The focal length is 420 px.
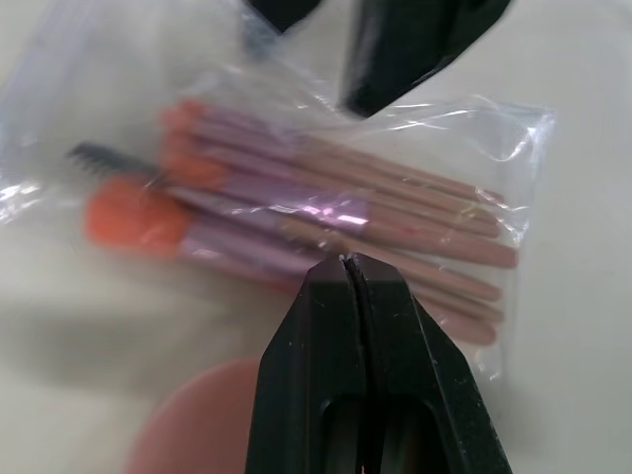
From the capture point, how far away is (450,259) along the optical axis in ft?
0.382

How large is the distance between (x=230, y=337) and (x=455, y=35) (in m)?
0.079

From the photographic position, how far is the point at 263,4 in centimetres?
13.0

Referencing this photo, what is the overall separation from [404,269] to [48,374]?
0.288ft

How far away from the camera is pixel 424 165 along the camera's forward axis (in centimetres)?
12.8

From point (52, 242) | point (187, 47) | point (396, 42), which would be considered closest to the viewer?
point (396, 42)

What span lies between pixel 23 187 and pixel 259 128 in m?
0.062

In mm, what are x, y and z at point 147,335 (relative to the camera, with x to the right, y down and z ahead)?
(-39, 23, 96)

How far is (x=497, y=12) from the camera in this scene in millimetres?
75

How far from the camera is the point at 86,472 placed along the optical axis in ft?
0.274

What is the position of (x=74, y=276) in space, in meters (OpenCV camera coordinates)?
(-0.057, 0.009, 0.097)

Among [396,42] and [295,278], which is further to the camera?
[295,278]

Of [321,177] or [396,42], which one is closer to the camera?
[396,42]

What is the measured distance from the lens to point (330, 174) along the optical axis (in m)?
0.117

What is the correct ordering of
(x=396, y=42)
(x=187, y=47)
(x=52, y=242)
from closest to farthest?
(x=396, y=42) < (x=52, y=242) < (x=187, y=47)

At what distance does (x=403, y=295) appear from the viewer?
0.072m

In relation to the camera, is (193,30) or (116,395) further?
(193,30)

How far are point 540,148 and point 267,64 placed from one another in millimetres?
93

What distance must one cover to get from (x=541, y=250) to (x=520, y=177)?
25 mm

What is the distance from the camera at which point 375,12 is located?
2.69 inches

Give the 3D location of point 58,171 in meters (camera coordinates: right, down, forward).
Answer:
(-0.065, -0.017, 0.104)

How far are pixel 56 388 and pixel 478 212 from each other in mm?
117

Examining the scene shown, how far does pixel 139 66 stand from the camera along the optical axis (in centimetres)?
12.2
